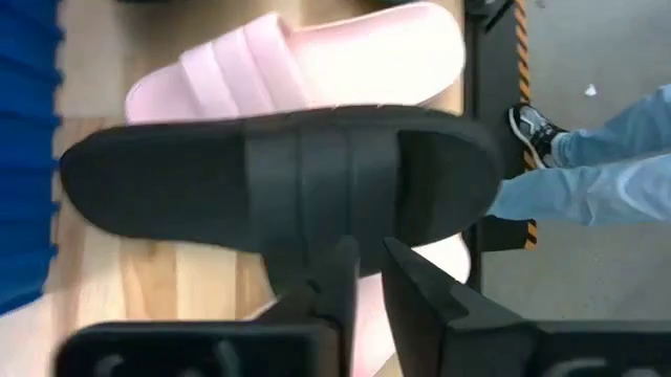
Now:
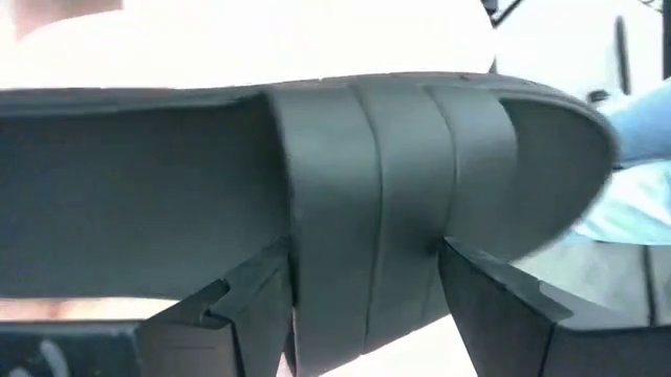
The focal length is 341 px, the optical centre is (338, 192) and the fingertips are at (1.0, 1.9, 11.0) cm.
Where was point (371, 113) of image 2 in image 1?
[300, 148]
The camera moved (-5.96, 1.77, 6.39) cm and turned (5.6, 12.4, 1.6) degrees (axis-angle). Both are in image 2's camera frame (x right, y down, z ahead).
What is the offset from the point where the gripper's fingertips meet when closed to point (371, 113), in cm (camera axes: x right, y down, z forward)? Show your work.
Same point in image 1: (300, 148)
Lens distortion: small
Corrected for the turn = (300, 148) rotated by (-5.6, -12.4, -1.6) degrees = (222, 183)
Shift in x = 222 - 371 = -149 px
Pixels from centre = 222 - 338 = -116 px
Depth = (focal length · move right - pixels from centre · move ahead) / shift = (341 · (-5.96) - (-116) · 6.39) / (-149) = (-2032.36 - (-741.24)) / (-149) = -1291.12 / (-149) = 8.7 cm
Right of the camera = (x - centre x) · depth / focal length = (371 - 338) · 8.7 / 341 = 0.8 cm
Down from the camera = (y - centre y) · depth / focal length = (113 - 192) · 8.7 / 341 = -2.0 cm
From the fingertips = (right, down, depth) - fingertips = (0.8, -2.0, 8.7) - (1.0, 1.9, 11.0) = (-0.2, -3.9, -2.3) cm
Would closing now pinch that exact spot? no
